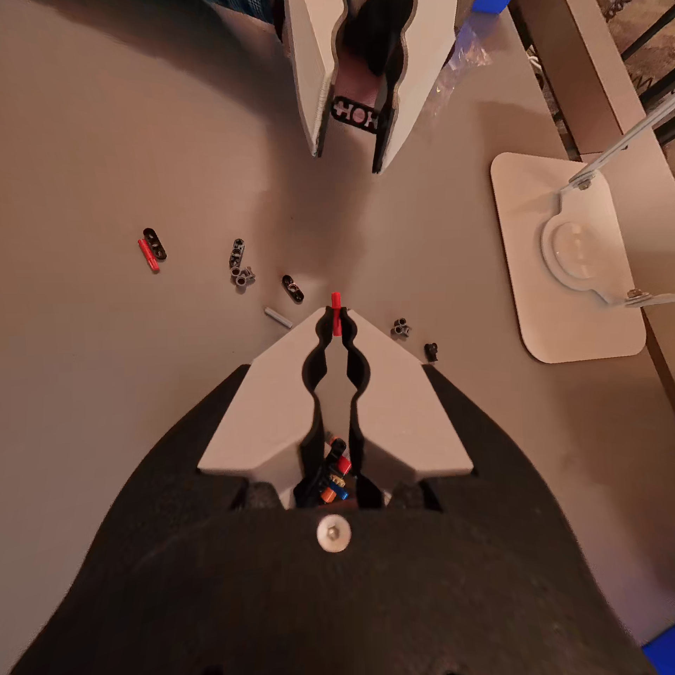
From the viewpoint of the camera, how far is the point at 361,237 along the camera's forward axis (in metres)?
0.248

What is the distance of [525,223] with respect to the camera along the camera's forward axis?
0.966ft

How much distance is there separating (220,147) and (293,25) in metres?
0.146

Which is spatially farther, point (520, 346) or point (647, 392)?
point (647, 392)

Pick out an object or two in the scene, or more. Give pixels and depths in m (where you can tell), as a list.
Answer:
- black beam (354, 116): 0.115 m
- small red axle (335, 301)
- grey axle (278, 317): 0.214 m

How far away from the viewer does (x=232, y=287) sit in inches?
8.41

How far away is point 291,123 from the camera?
25.0 centimetres

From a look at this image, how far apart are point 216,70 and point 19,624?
1.303 ft

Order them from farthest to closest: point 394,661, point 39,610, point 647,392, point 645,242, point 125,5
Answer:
1. point 645,242
2. point 647,392
3. point 125,5
4. point 39,610
5. point 394,661

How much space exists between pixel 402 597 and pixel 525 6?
1.985 feet

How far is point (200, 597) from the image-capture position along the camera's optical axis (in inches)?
1.66

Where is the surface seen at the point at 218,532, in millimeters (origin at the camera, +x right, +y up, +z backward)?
(-21, -34, -49)

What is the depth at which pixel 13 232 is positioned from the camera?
184mm

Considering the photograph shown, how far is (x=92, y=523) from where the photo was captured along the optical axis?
6.67 inches

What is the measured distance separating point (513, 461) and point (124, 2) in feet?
1.318

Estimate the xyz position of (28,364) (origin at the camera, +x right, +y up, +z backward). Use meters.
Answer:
(-0.191, -0.016, -0.175)

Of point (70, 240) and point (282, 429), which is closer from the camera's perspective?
point (282, 429)

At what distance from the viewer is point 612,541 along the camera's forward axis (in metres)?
0.259
